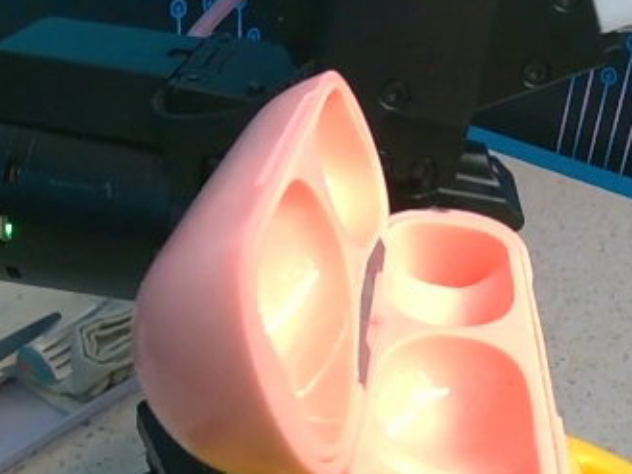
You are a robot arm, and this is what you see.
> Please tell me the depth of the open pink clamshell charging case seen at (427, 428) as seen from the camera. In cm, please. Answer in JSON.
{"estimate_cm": 7.1}
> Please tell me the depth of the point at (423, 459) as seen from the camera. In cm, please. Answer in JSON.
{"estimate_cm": 6.9}
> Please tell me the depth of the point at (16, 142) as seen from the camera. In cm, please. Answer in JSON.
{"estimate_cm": 18.9}
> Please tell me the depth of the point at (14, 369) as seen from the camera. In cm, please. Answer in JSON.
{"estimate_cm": 40.8}
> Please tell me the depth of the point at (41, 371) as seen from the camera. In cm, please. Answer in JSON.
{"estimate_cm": 40.8}
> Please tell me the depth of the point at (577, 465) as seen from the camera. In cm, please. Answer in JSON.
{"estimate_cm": 7.6}
